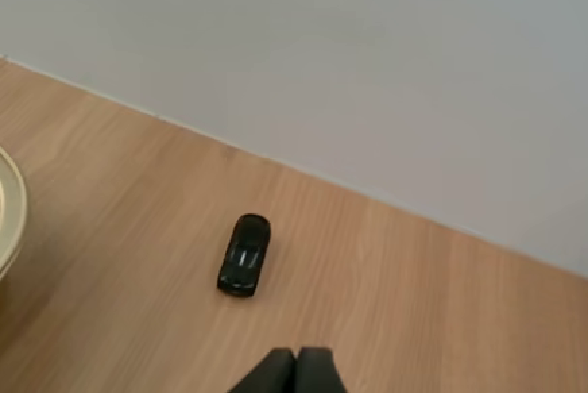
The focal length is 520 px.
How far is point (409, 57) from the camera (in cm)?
38.3
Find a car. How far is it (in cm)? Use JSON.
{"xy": [252, 230], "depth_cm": 38.5}
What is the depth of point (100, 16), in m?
0.406
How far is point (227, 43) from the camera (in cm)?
40.2
